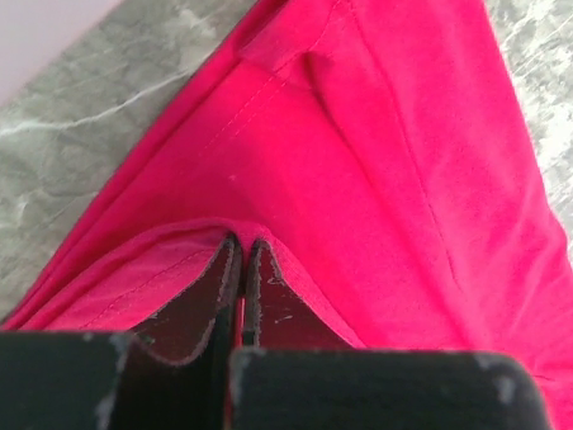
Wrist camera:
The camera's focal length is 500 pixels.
**How far off is the spot at (517, 253) from the spot at (538, 131)? Report lengths in cm.**
about 8.3 cm

**How far off is the spot at (477, 135) from the spot at (64, 8)? Report lengths in cm.**
about 18.0 cm

**How far off is the spot at (246, 18) from the spot at (420, 213)? Report lengths in cm.**
about 13.3 cm

**Do you think the spot at (517, 253) or the spot at (246, 18) is closer to the camera?**
the spot at (246, 18)

**How far from the camera would you say the spot at (420, 213) is? Report lengths in cm.**
about 24.5 cm

**Pick the farther one: the spot at (64, 8) or the spot at (372, 5).**
the spot at (372, 5)

**Estimate the depth separation of the spot at (538, 131) relative to the spot at (477, 135). Report lengths in cm.**
about 3.5 cm

